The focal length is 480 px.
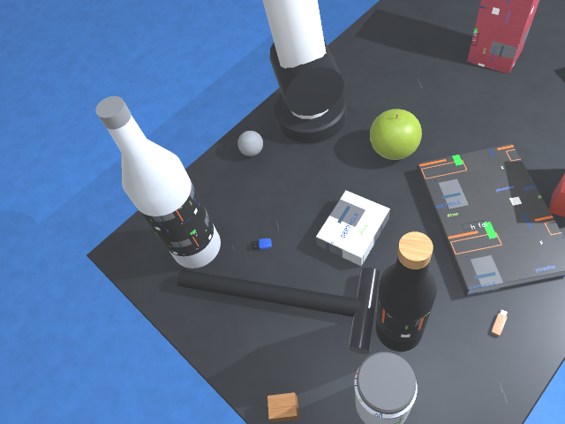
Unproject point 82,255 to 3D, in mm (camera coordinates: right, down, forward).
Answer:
(-794, 174, 1888)

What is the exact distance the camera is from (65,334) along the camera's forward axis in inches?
67.62

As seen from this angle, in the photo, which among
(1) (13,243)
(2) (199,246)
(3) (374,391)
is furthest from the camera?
(1) (13,243)

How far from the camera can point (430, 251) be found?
0.424m

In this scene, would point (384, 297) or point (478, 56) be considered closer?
point (384, 297)

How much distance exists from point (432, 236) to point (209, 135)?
1593 millimetres

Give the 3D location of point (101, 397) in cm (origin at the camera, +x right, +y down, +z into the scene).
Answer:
(-60.2, 61.4, 157.9)

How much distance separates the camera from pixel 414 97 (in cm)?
83.2

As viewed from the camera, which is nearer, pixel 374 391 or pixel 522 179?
pixel 374 391

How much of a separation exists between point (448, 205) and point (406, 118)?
144 millimetres

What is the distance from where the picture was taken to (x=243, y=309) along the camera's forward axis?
26.27 inches

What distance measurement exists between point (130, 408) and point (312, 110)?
49.14 inches

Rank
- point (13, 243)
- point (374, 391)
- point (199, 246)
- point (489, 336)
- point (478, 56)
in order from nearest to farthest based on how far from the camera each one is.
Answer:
point (374, 391)
point (489, 336)
point (199, 246)
point (478, 56)
point (13, 243)

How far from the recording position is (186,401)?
1.532 metres

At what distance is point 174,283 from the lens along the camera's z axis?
705mm

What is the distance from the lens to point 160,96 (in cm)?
231.8

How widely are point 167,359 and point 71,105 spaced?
56.70 inches

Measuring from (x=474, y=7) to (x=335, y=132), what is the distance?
1.355 ft

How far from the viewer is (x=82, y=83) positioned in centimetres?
245.4

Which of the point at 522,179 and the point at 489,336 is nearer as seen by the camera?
the point at 489,336

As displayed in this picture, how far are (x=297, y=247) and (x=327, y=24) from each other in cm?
200.9

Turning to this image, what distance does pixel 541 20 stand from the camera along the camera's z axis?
0.888 metres

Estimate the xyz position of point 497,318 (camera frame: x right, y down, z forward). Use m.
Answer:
(0.274, 0.136, 0.606)
